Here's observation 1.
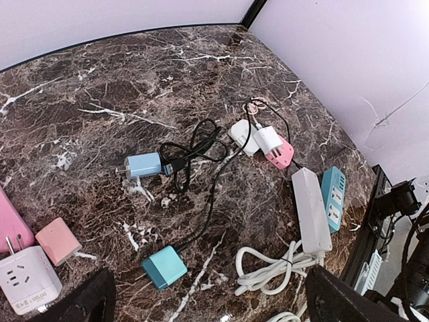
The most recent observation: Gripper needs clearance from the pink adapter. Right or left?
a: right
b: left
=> a
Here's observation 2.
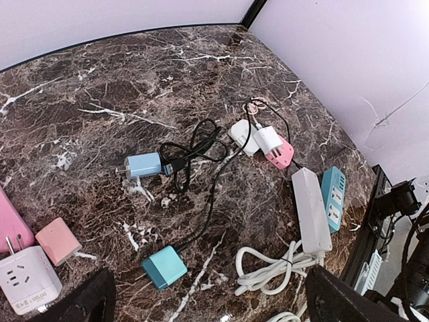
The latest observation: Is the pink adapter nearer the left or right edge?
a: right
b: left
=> b
